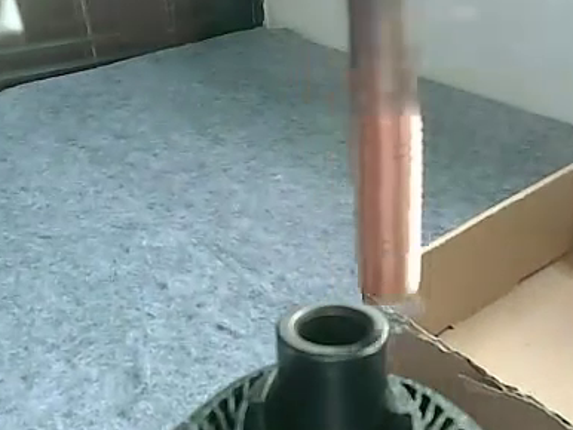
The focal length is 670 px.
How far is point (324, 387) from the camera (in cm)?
10.5
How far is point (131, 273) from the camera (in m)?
0.368
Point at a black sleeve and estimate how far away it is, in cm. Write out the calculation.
Pixel: (331, 374)
Endpoints: (266, 412), (381, 415)
Apparent span = √((381 - 266)² + (415 - 412)²) = 115 px
Real span ≈ 1.9 cm
Distance = focal length × real span / apparent span = 670 × 1.9 / 115 = 11.1 cm
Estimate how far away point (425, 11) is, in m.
0.589
